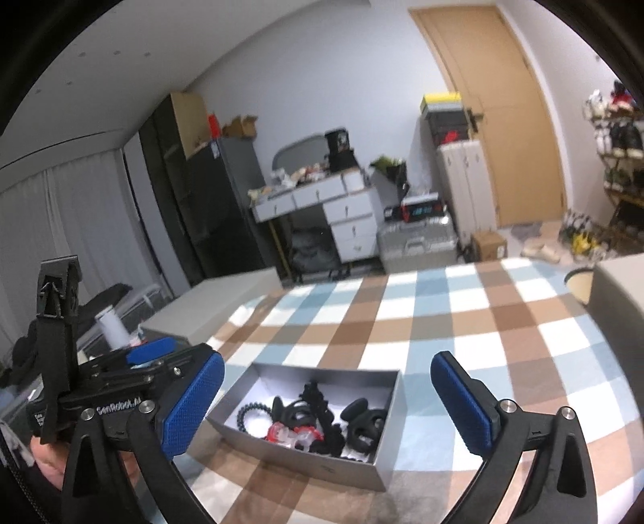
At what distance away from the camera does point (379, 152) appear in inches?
71.21

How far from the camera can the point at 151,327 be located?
602 millimetres

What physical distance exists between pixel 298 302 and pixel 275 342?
146 mm

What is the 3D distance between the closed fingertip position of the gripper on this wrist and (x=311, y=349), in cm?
26.8

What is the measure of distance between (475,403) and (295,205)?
1.83m

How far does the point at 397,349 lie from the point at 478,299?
16.4 cm

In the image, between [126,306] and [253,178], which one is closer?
[126,306]

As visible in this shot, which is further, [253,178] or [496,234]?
[253,178]

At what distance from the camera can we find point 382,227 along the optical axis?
1.46 meters

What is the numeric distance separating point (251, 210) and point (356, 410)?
6.694 feet

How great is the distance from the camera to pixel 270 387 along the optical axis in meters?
0.29

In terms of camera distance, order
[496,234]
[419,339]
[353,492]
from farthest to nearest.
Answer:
[496,234] → [419,339] → [353,492]

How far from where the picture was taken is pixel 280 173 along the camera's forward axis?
181.2 centimetres

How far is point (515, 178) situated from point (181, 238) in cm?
333.5

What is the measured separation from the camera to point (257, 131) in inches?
80.21

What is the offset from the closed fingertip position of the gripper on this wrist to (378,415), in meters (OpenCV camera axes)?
(0.044, 0.087, 0.072)

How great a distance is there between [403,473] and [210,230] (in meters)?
2.43

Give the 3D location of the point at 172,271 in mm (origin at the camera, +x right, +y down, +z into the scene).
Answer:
(-1982, -111, 2693)

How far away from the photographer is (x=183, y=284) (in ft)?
8.95

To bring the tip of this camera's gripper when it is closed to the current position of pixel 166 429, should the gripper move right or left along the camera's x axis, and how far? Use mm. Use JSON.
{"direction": "left", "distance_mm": 51}

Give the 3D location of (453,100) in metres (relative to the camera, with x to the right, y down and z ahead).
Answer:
(0.798, -1.154, 1.137)

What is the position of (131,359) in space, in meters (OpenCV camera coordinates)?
(-0.187, 0.075, 0.171)

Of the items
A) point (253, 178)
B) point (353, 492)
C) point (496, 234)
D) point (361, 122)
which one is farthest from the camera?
point (253, 178)

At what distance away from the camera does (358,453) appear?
0.19 m

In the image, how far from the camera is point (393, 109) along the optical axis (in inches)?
62.92

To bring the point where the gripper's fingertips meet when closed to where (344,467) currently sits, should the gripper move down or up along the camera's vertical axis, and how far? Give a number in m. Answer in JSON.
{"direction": "down", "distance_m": 0.098}

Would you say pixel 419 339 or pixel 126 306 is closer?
pixel 419 339
